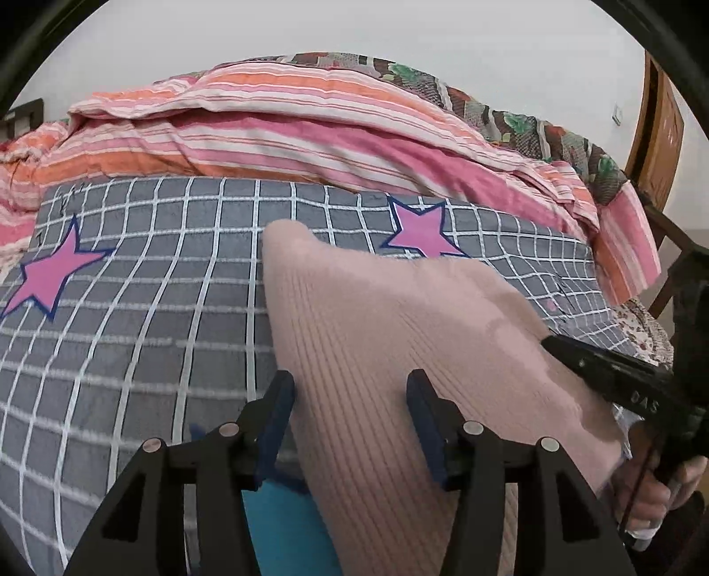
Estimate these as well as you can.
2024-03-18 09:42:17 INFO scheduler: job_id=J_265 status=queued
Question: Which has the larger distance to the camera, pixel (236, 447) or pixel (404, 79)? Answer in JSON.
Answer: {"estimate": "pixel (404, 79)"}

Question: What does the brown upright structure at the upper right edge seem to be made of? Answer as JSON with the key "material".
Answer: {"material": "wood"}

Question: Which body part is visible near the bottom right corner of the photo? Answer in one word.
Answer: Hand

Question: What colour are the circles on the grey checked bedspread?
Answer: They're pink stars, not circles.

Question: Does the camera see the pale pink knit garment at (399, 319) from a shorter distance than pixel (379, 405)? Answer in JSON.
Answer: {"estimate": false}

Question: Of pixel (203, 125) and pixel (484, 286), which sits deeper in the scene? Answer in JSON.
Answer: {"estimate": "pixel (203, 125)"}

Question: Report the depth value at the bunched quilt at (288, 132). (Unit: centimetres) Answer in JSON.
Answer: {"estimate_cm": 28.1}

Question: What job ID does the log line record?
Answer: J_265

